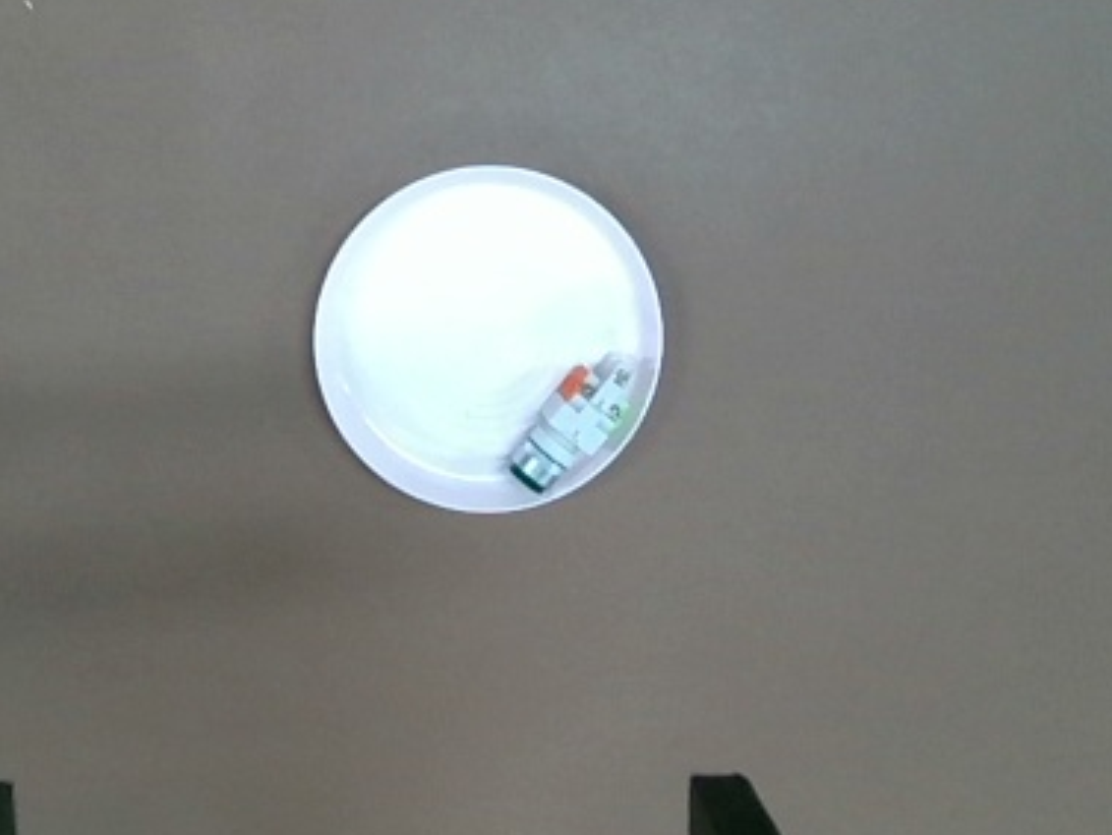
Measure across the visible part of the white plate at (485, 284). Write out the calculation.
Real size ~ 18.6 cm
Edge pixels: (410, 495), (565, 183)
Apparent size = sqrt((565 - 410)**2 + (495 - 183)**2) = 348 px
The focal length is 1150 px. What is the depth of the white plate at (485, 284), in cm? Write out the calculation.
Depth = focal length * real size / apparent size = 1150 * 18.6 / 348 = 61.5 cm
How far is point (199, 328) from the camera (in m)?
0.620
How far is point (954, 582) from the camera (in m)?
0.645
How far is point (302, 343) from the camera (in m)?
0.621
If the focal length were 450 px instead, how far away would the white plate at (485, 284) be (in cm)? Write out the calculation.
Depth = focal length * real size / apparent size = 450 * 18.6 / 348 = 24.1 cm
